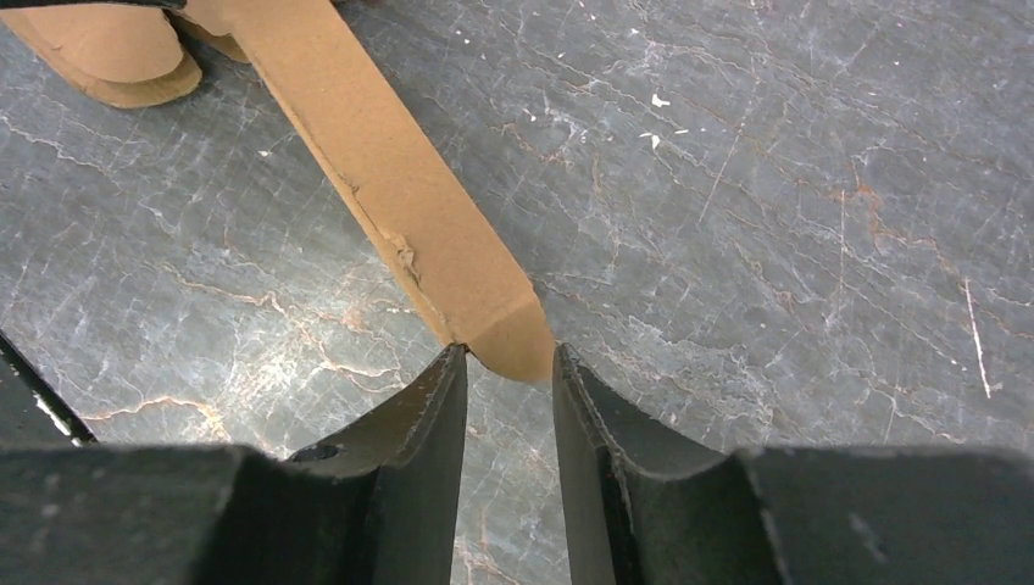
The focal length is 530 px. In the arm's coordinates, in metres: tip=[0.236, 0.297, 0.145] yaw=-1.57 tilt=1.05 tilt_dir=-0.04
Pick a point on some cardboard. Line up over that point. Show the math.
Cardboard: pixel (461, 277)
Spot straight below the gripper: (508, 353)
Gap right in the picture: about -0.014 m
Gap up in the picture: about 0.021 m
Picture right, in the arm's axes = (cos(yaw), sin(yaw)) = (cos(-1.57), sin(-1.57)) = (0.001, -1.000)
Picture up, in the arm's axes = (-sin(yaw), cos(yaw)) = (1.000, 0.001)
Move = gap right * picture right + gap up * picture up = -0.014 * (0.001, -1.000) + 0.021 * (1.000, 0.001) = (0.021, 0.014) m
New position = tip + move = (0.236, 0.297) + (0.021, 0.014) = (0.257, 0.311) m
Length of the move = sqrt(0.021^2 + 0.014^2) = 0.025 m
Lined up already (within 0.02 m)? 0.025 >= 0.02, so no
